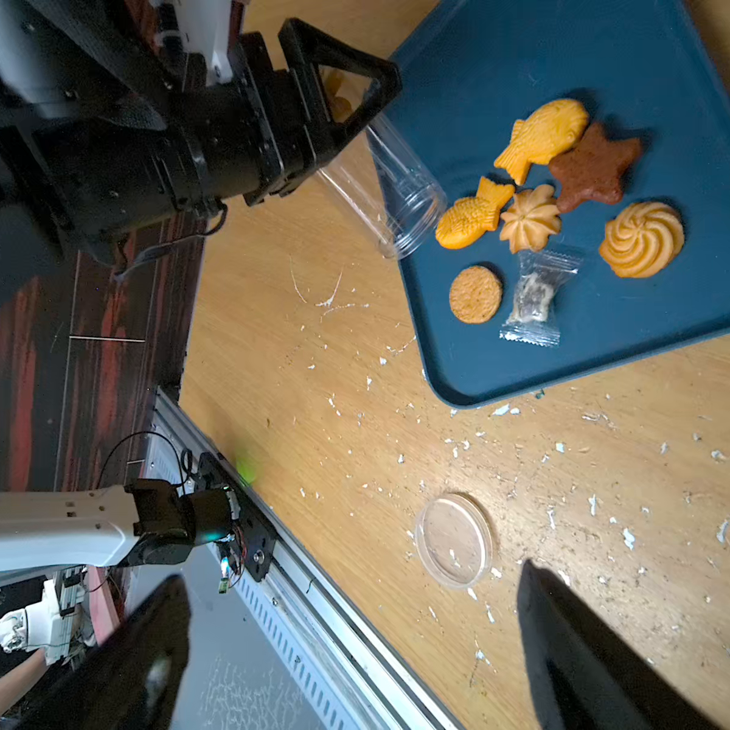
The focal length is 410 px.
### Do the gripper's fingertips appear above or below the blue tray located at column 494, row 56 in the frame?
Below

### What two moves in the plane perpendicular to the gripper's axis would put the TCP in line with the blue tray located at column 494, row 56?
Right 109 millimetres, up 144 millimetres

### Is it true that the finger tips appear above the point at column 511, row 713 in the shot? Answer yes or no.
Yes

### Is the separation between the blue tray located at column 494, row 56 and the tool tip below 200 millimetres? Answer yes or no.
No

